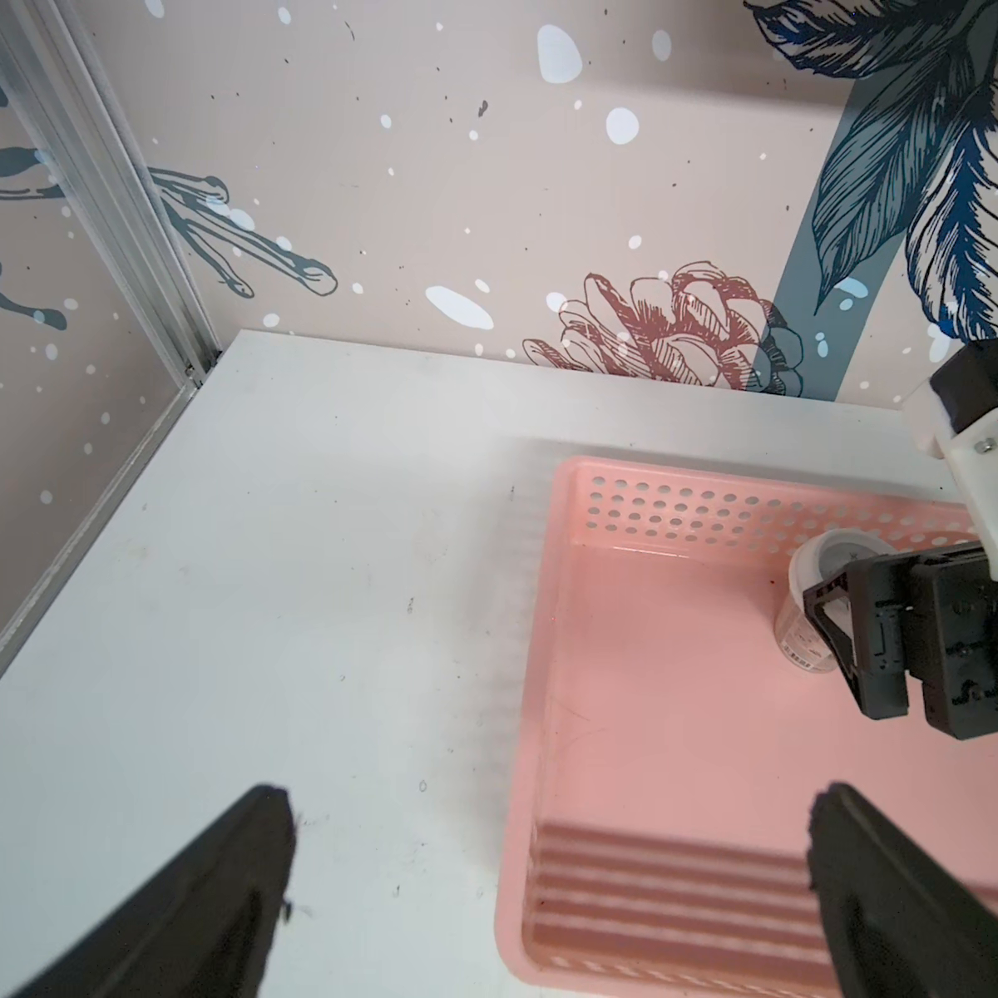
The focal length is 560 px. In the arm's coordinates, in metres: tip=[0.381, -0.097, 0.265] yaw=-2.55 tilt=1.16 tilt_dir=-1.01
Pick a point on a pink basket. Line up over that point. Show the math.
Pink basket: at (670, 512)
Spot straight below the gripper: (525, 905)
Offset right in the image ≈ 0.097 m
Offset up in the image ≈ 0.213 m
Image right, in the arm's axes = (cos(yaw), sin(yaw)) = (cos(-2.55), sin(-2.55)) = (-0.830, -0.558)
Image up, in the arm's axes = (-sin(yaw), cos(yaw)) = (0.558, -0.830)
Move = offset right · image right + offset up · image up = 0.097 · (-0.830, -0.558) + 0.213 · (0.558, -0.830) = (0.038, -0.231) m
Target = tip + move = (0.381, -0.097) + (0.038, -0.231) = (0.419, -0.328) m
Length of the move = √(0.038² + (-0.231)²) = 0.234 m
Lined up to begin with (within 0.02 m)? 0.234 ≥ 0.02, so no
